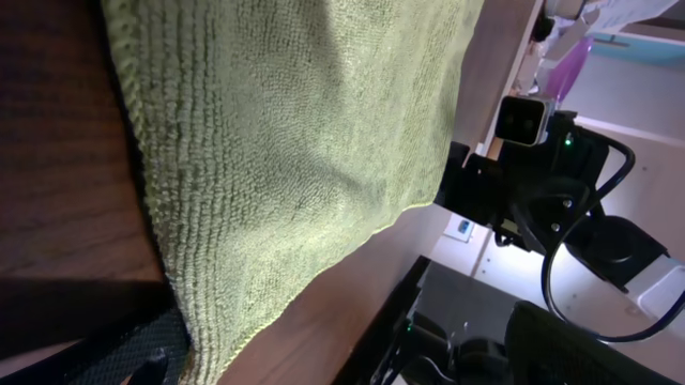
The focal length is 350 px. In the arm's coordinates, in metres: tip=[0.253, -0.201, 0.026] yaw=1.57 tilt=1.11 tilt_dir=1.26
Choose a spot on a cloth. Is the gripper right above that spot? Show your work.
Cloth: pixel (289, 139)
Spot straight below the gripper: (240, 264)
Offset right in the image ≈ 0.034 m
Offset up in the image ≈ 0.026 m
Image right, in the arm's axes = (cos(yaw), sin(yaw)) = (cos(1.57), sin(1.57)) = (0.001, 1.000)
Image up, in the arm's axes = (-sin(yaw), cos(yaw)) = (-1.000, 0.001)
Move = offset right · image right + offset up · image up = 0.034 · (0.001, 1.000) + 0.026 · (-1.000, 0.001) = (-0.026, 0.034) m
Goal = tip + move = (0.253, -0.201) + (-0.026, 0.034) = (0.227, -0.167) m
Distance to move = √((-0.026)² + 0.034²) = 0.043 m
Lined up (within 0.02 m)? 0.043 ≥ 0.02, so no
